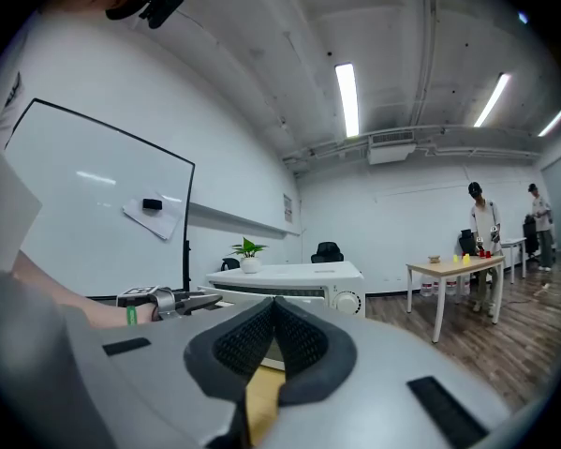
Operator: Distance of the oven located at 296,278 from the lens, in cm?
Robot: Roughly 29 centimeters.
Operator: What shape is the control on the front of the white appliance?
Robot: Round
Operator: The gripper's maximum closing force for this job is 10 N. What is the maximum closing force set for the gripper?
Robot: 10 N
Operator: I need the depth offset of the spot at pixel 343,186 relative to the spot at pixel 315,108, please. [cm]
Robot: About 113 centimeters.
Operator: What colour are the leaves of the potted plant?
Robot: Green
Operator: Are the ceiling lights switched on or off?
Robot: The ceiling lights are switched on.
